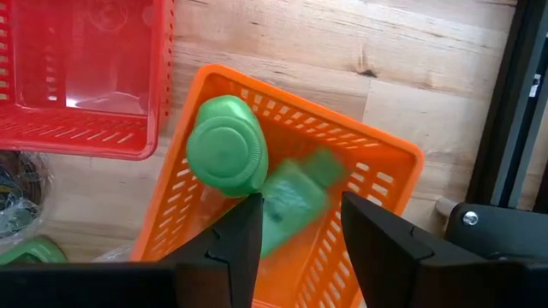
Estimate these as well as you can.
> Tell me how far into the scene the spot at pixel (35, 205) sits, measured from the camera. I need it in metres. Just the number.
0.170
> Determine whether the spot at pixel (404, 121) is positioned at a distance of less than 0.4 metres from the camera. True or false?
True
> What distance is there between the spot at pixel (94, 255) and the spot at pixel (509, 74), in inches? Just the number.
11.9
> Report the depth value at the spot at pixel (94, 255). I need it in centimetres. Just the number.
18.4
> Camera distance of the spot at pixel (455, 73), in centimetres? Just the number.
18.8
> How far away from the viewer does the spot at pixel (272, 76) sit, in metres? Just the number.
0.178
